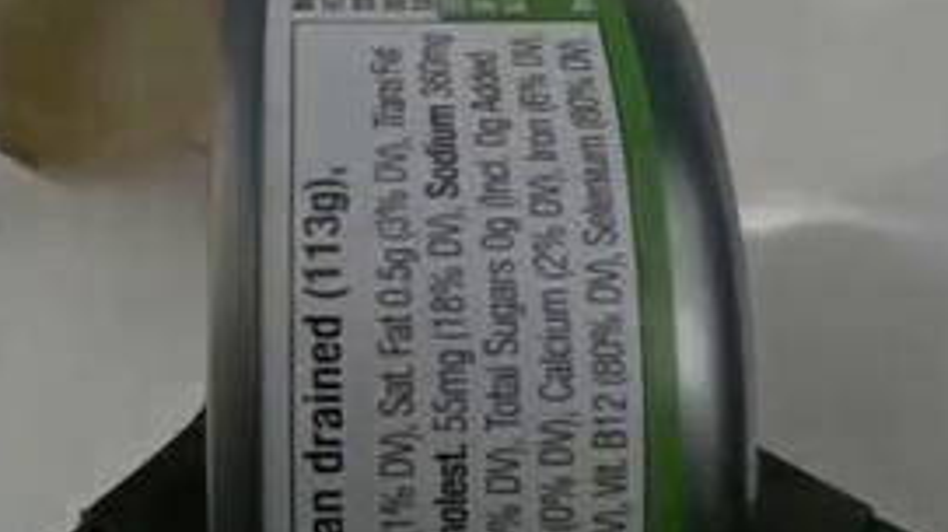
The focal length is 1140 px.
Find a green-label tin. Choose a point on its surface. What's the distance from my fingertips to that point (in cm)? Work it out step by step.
Where the fingertips would meet: at (434, 438), depth ≈ 11.0 cm
Green-label tin: at (477, 299), depth ≈ 7.1 cm
Ahead = object depth - fingertip depth = 7.1 - 11.0 = -3.9 cm
Right of the fingertips ≈ -0.1 cm
Down from the fingertips ≈ -1.5 cm
Straight-line distance = √(ahead² + right² + down²) = √((-3.9)² + (-0.1)² + (-1.5)²) = 4.2 cm
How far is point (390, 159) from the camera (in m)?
0.074
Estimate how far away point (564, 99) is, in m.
0.077
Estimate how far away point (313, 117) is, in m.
0.076
